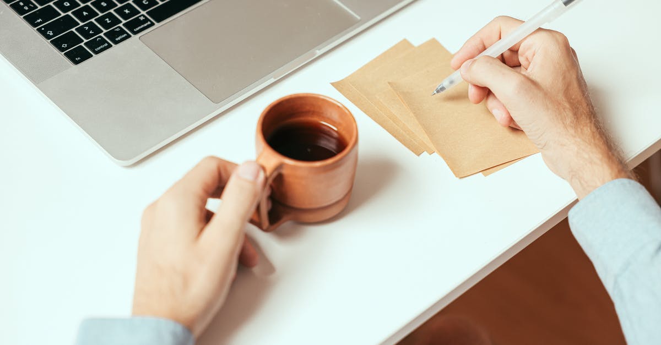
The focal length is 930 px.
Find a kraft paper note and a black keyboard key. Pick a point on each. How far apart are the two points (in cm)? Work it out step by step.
Kraft paper note: at (459, 124), depth: about 74.7 cm
Black keyboard key: at (57, 26), depth: about 77.1 cm
Offset in the image plane: about 34.0 cm
Depth offset = 77.1 - 74.7 = 2.4 cm
Straight-line distance = sqrt(offset in the image plane^2 + depth offset^2) = sqrt(34.0^2 + 2.4^2) = 34.1 cm
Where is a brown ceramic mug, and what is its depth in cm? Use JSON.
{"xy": [305, 159], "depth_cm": 65.6}
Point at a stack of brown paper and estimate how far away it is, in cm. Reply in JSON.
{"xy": [433, 115], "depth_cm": 74.9}
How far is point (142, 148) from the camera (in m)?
0.717
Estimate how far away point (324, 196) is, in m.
0.649
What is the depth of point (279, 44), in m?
0.789
